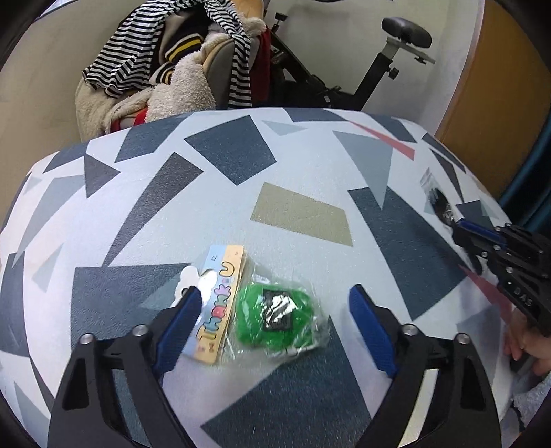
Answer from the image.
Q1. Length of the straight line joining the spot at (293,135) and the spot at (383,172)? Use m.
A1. 0.128 m.

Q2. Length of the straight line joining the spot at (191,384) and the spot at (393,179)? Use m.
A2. 0.286 m.

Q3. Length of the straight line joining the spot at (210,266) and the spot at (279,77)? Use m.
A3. 0.935 m.

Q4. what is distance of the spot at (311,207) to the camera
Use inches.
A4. 7.4 in.

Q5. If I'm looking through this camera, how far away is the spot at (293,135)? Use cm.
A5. 26.6 cm.

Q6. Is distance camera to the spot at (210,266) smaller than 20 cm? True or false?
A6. True.

